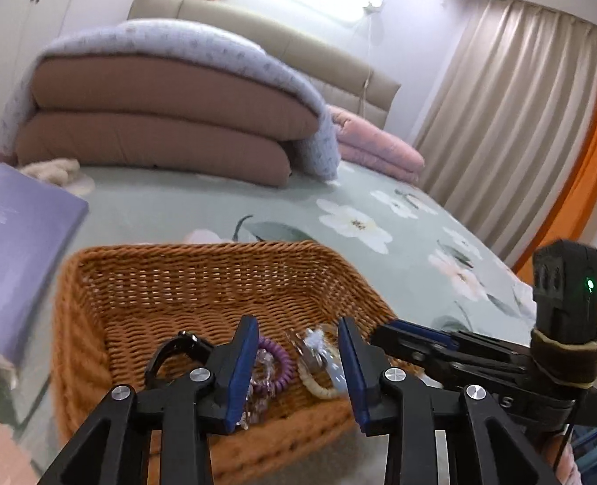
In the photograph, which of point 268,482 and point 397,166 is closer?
point 268,482

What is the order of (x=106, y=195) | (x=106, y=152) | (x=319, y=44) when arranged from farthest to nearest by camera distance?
(x=319, y=44), (x=106, y=152), (x=106, y=195)

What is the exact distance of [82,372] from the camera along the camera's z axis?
114 millimetres

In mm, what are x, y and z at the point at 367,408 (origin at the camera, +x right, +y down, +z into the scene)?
(20, 47, 66)

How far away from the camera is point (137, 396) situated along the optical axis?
65 millimetres

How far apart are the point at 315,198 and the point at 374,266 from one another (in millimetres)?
248

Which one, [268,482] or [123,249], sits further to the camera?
[123,249]

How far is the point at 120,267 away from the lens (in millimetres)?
192

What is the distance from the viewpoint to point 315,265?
1.031ft

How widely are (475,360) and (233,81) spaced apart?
1.821ft

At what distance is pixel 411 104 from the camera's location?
78.11 inches

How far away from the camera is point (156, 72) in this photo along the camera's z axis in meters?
0.364

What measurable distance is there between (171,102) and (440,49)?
2.439m

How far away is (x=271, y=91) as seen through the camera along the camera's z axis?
1.656ft

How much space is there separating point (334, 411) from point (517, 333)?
2.045 feet

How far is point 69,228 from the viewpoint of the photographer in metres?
0.243

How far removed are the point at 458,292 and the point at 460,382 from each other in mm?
486

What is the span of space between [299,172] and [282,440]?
0.730 meters

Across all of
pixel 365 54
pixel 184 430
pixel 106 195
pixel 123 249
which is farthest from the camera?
pixel 365 54

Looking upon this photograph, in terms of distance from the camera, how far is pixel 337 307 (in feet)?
0.972

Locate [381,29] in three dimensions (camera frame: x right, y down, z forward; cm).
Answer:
(61.4, -160.6, 150.6)

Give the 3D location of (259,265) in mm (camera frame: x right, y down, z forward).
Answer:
(-40, 24, 276)

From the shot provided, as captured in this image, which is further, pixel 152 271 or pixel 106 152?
pixel 106 152
